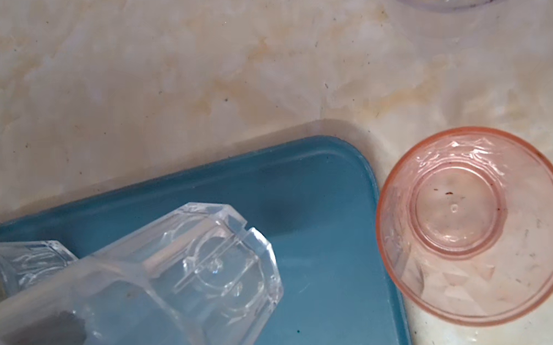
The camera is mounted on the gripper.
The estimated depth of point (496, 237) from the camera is 199 millimeters.
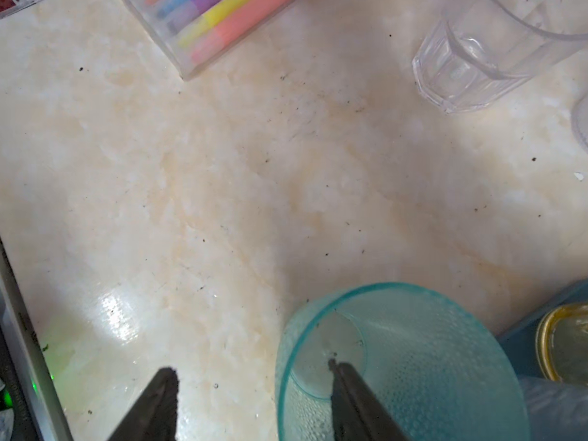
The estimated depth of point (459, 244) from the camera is 249 millimeters.
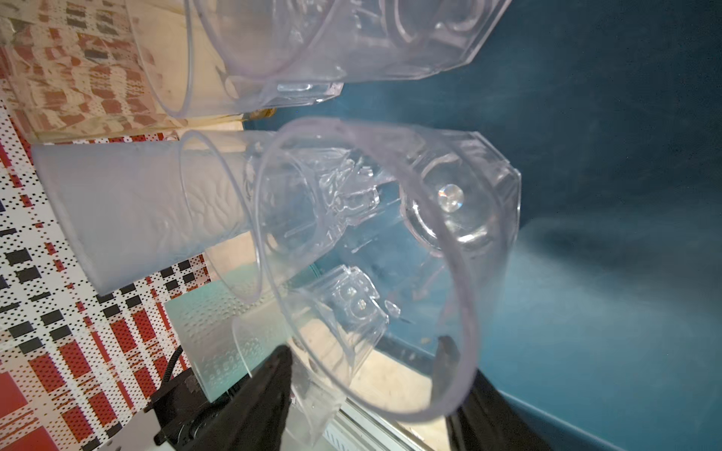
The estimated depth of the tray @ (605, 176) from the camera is 97 millimeters.
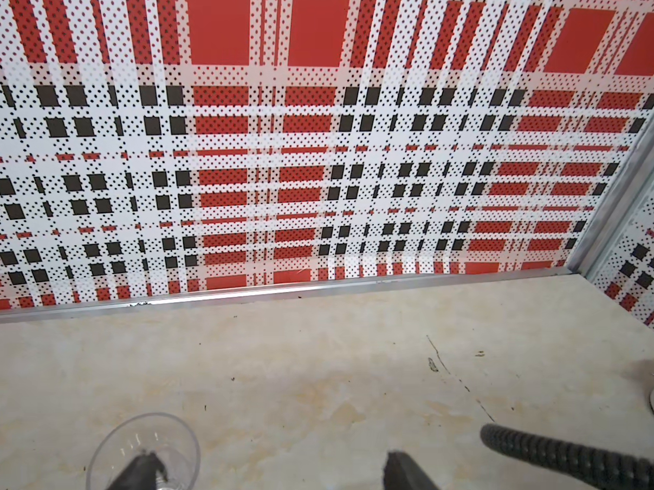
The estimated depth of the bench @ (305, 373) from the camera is 461 millimeters.
